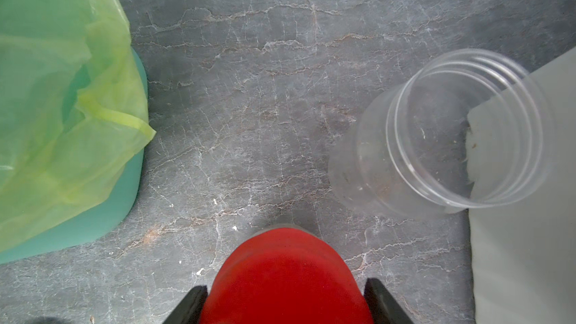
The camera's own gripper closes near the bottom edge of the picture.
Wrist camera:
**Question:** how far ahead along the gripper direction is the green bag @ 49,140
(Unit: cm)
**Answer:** 3.4 cm

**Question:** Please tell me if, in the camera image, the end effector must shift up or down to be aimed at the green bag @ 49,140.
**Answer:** Up

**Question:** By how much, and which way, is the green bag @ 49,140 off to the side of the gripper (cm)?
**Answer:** Left 10.4 cm

